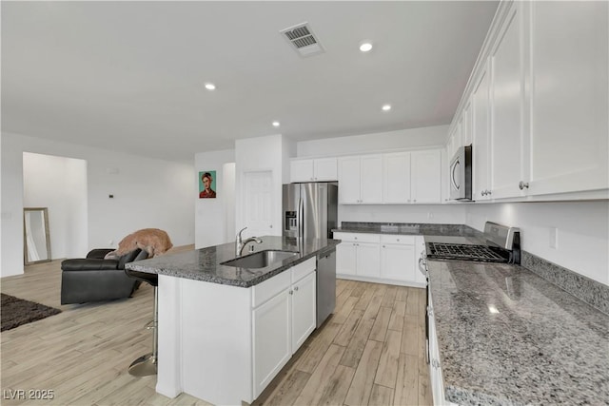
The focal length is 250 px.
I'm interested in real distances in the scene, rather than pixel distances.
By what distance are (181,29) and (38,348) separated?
313 centimetres

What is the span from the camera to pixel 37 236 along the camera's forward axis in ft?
18.4

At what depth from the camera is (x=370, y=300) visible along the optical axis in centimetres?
347

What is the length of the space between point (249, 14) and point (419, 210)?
12.8 ft

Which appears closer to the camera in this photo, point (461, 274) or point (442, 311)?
point (442, 311)

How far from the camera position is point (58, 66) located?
2447mm

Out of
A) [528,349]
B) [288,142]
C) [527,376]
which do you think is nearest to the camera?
[527,376]

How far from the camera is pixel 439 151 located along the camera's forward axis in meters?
3.99

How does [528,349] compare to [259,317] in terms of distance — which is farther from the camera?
[259,317]

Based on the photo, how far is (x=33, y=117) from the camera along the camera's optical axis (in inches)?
151

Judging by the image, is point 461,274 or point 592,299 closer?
point 592,299

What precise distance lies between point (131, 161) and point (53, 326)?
4.93 metres

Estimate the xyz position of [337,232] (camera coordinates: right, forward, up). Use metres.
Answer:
(0.59, 4.46, -0.53)

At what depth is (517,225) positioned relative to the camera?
193 centimetres

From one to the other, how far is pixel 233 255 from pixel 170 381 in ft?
3.12

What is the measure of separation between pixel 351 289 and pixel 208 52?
11.7ft

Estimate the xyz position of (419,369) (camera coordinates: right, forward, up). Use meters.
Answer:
(0.94, 2.04, -1.36)

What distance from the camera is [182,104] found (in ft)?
11.2

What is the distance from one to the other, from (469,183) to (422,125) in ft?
8.73

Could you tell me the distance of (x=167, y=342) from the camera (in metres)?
1.74

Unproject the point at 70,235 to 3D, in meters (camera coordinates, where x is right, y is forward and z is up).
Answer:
(-5.56, 5.95, -0.77)

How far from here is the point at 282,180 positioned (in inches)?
190

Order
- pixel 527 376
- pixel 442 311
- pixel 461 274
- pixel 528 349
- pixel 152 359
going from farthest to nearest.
1. pixel 152 359
2. pixel 461 274
3. pixel 442 311
4. pixel 528 349
5. pixel 527 376
